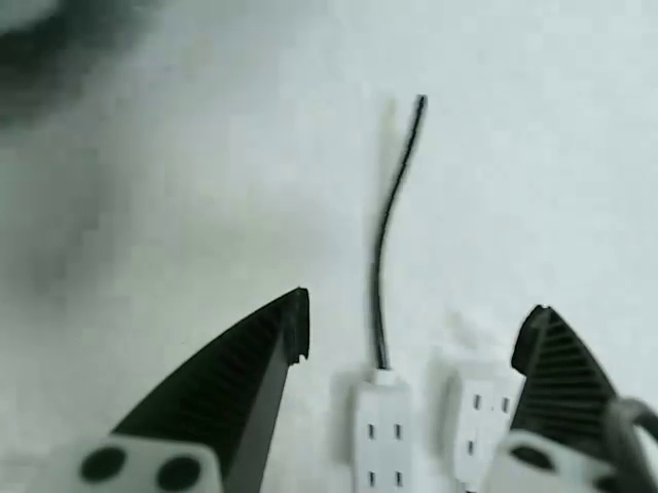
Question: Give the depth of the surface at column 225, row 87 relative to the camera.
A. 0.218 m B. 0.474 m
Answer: A

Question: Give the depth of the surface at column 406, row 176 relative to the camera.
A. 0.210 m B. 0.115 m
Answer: A

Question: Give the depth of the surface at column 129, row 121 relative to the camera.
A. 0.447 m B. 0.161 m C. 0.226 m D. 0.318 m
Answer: C

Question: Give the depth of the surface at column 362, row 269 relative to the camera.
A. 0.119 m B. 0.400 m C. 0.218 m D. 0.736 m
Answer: C

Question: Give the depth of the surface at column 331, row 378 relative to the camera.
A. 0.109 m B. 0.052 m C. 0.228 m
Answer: C

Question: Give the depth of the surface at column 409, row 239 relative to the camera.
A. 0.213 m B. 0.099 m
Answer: A

